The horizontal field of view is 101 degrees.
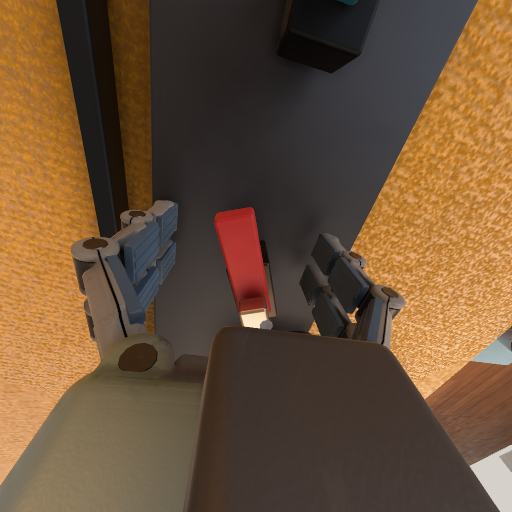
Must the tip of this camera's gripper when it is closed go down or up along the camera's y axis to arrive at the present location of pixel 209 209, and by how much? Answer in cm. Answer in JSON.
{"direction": "up", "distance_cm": 3.3}

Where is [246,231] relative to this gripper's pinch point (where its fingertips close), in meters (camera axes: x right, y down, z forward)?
(0.002, -0.011, -0.046)

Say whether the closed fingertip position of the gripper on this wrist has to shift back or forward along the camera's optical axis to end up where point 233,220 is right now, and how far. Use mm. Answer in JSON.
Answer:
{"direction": "back", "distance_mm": 49}

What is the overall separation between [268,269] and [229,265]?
0.098 ft

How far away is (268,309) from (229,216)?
0.208ft

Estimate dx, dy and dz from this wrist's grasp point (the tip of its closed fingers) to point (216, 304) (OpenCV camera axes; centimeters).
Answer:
(-3.0, 4.7, 5.1)

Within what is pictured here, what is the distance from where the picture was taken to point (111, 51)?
13.6 centimetres

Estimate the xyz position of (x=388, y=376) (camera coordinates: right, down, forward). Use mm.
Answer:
(20, 18, 31)

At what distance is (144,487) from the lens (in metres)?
0.031

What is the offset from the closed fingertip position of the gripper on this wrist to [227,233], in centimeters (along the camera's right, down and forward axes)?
(-0.7, -1.0, -4.6)

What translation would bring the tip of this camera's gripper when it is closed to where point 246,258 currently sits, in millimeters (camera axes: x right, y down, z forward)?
(2, 3, -38)

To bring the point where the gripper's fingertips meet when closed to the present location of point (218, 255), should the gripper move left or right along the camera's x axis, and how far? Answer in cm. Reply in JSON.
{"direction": "left", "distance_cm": 2.4}

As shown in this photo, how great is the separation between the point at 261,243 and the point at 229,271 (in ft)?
0.152

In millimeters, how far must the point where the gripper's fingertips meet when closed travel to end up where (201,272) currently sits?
53

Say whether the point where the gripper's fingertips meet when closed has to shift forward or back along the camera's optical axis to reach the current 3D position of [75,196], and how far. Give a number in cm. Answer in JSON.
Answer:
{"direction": "forward", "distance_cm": 3.3}

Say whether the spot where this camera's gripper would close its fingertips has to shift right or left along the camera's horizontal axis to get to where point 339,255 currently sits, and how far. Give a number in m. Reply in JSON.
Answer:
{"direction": "right", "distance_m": 0.060}

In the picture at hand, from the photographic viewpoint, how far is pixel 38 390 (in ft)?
1.063

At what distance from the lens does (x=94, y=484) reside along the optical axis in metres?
0.030

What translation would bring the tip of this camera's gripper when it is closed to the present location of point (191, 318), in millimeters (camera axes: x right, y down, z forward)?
(-57, 63, 59)

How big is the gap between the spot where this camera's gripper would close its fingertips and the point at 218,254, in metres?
0.034
